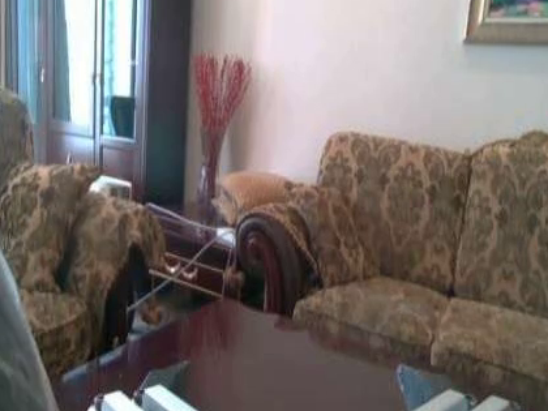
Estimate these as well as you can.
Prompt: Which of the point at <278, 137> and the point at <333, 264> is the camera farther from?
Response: point at <278, 137>

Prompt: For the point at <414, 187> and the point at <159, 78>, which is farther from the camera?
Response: point at <159, 78>

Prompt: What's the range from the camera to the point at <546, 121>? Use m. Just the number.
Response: 2.05

